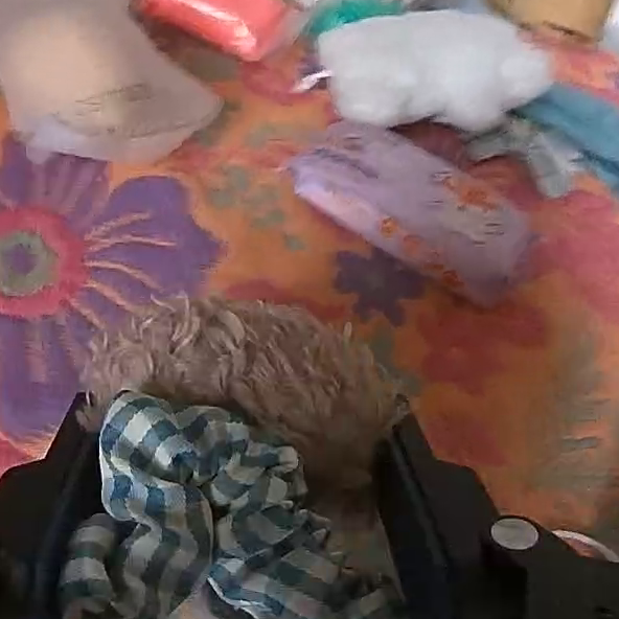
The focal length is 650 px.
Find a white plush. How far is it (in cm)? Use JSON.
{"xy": [427, 79], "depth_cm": 22.7}
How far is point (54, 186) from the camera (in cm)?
20.1
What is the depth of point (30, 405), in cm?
14.8
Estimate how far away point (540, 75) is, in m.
0.234
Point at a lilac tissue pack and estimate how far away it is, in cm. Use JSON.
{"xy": [411, 210], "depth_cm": 20.2}
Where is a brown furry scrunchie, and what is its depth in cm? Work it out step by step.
Position in the image: (244, 357)
Opposite edges: (128, 316), (382, 442)
Size in pixels = √((382 - 128)² + (442 - 316)²) = 284 px
Physical size ≈ 4.8 cm
Depth = focal length · physical size / size in pixels = 650 · 4.8 / 284 = 11.0 cm
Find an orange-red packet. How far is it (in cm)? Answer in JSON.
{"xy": [207, 6], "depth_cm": 26.9}
